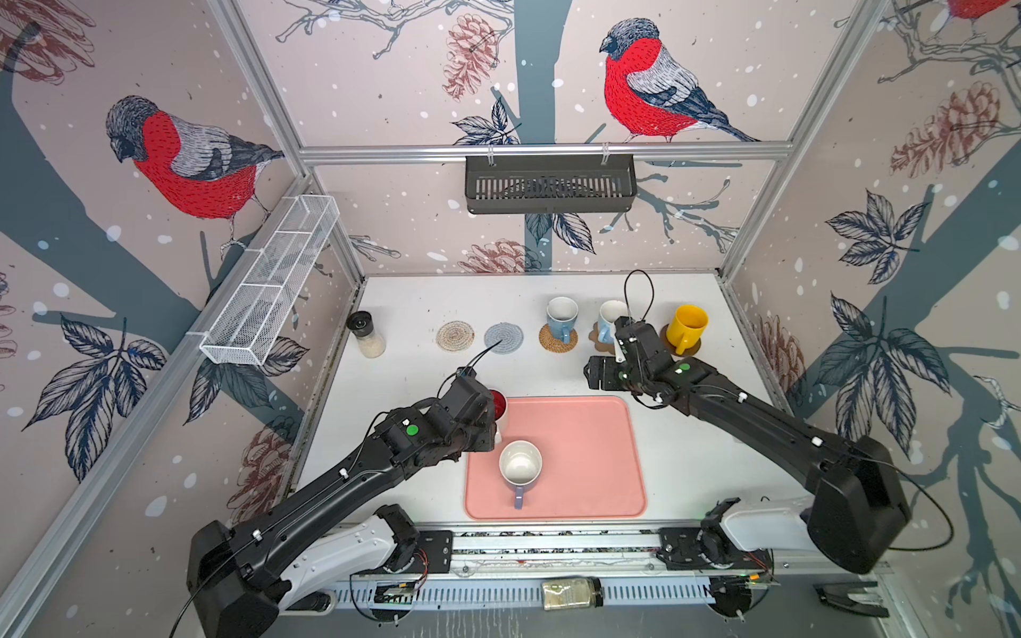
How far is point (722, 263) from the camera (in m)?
1.24
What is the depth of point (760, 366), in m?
1.05
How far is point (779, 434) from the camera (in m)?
0.48
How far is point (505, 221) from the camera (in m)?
1.14
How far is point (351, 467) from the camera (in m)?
0.47
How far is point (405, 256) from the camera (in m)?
1.23
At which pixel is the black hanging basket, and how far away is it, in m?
(547, 185), 1.073 m
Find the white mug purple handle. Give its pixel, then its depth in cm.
(520, 463), 84.6 cm
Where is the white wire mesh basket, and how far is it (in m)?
(310, 217), 0.939 m
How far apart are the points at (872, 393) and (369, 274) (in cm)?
130.5
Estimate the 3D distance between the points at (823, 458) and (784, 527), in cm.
15.4
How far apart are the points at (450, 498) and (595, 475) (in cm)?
31.3
